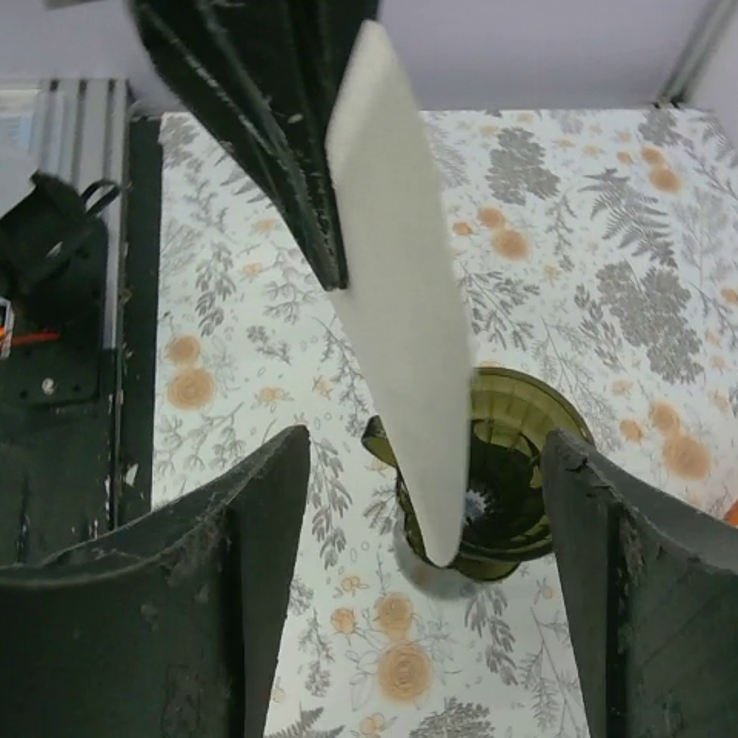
Someone says the dripper @ (515, 446) is nearer to the camera than the filter @ (398, 292). Are they right?
[A] no [B] yes
-> [A]
Suppose the dripper @ (515, 446) stays put and the filter @ (398, 292) gets nudged away from it. Seen from the camera, does the filter @ (398, 292) slide left or right?
[A] right [B] left
-> [B]
Would a line sliding down from the top of the photo reach the filter @ (398, 292) before the dripper @ (515, 446)?
[A] yes [B] no
-> [A]
Suppose the photo fades out column by column, beginning on the left. Is the dripper @ (515, 446) gone before the middle of the picture?
[A] no [B] yes
-> [A]
If a horizontal line sweeps down the photo from its top edge, which would it touch first, the filter @ (398, 292) or the dripper @ (515, 446)?
[A] the dripper [B] the filter
-> [B]
